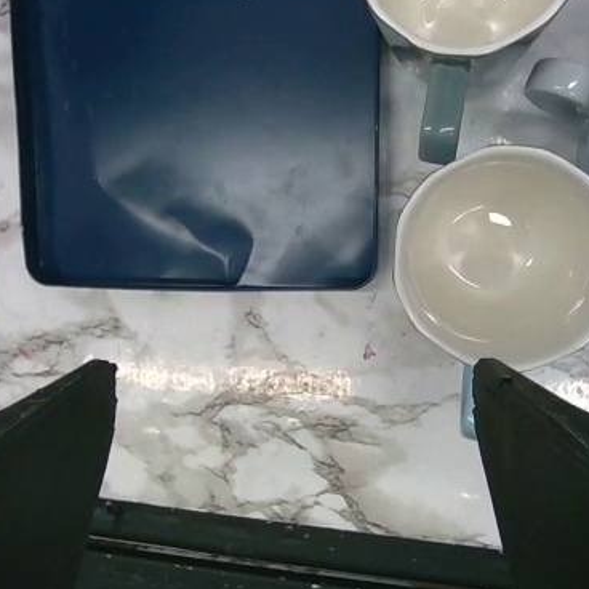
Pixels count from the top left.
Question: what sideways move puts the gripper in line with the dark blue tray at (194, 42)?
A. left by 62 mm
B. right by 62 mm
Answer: A

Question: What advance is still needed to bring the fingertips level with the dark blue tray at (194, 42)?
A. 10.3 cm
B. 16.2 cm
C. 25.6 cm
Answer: C

